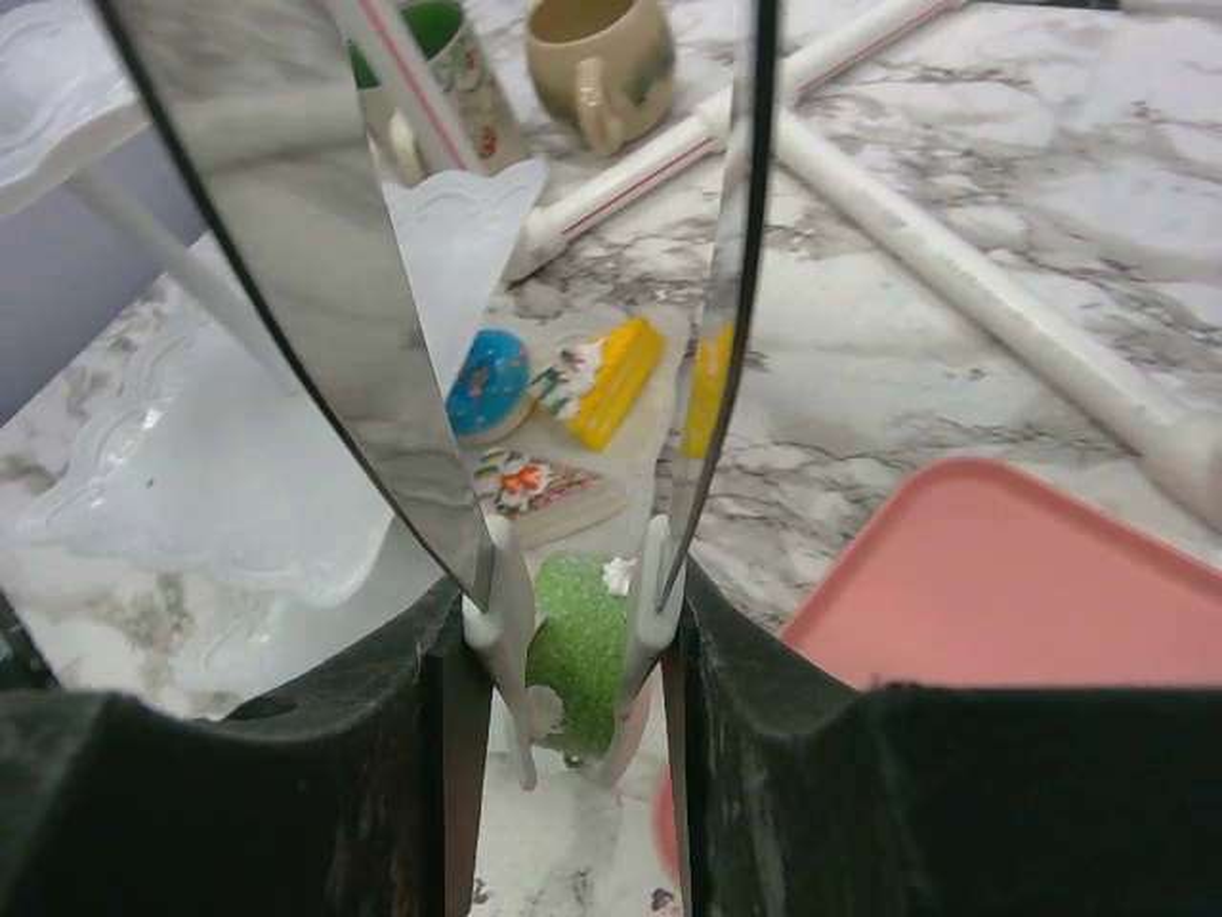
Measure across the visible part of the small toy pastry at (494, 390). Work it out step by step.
Physical span ≈ 6.5 cm
Opposite edges: (469, 444), (519, 338)
Span in the image = √((519 − 469)² + (444 − 338)²) = 117 px
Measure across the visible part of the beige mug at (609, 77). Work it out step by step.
Physical span ≈ 9.5 cm
Opposite edges: (531, 77), (673, 77)
Span in the image = 673 − 531 = 142 px
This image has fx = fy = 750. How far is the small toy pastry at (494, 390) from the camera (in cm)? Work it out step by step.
Depth = focal length × physical span ÷ span in the image = 750 × 6.5 ÷ 117 = 41.7 cm
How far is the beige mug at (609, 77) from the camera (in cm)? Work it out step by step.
Depth = focal length × physical span ÷ span in the image = 750 × 9.5 ÷ 142 = 50.2 cm
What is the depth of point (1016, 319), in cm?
34.4
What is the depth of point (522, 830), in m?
0.322
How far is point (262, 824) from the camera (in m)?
0.051
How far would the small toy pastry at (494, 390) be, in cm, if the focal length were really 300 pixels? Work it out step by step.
Depth = focal length × physical span ÷ span in the image = 300 × 6.5 ÷ 117 = 16.7 cm
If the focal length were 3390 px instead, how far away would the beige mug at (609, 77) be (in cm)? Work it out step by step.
Depth = focal length × physical span ÷ span in the image = 3390 × 9.5 ÷ 142 = 226.8 cm
